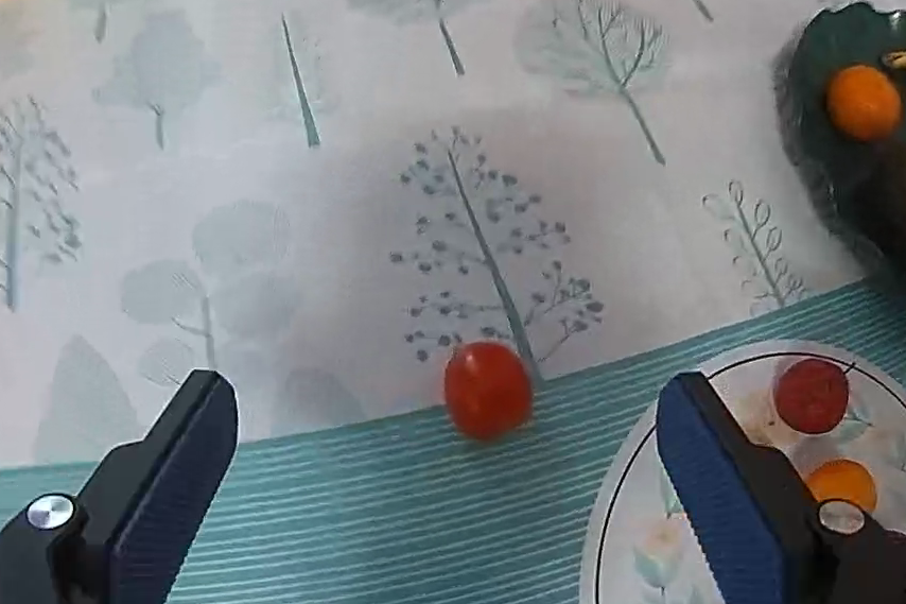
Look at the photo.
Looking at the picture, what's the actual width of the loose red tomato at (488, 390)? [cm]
It measures about 3.3 centimetres.
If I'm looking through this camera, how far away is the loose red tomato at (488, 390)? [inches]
9.0 inches from the camera.
